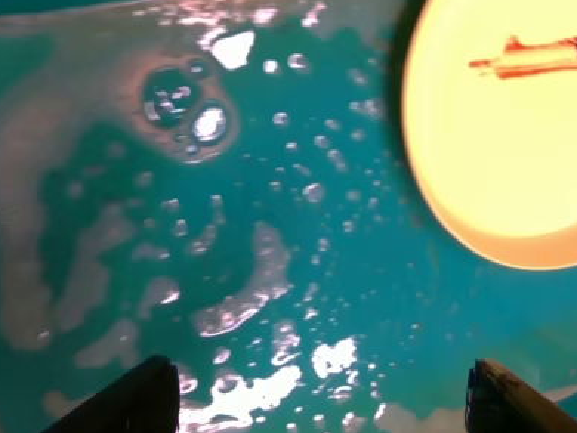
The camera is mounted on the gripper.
quick check: the tray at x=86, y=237 left or right of the tool tip
A. right
B. left
B. left
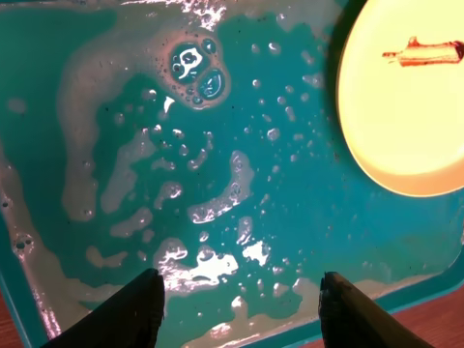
quick check: the tray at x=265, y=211 left or right of the tool tip
A. left
B. right
B. right
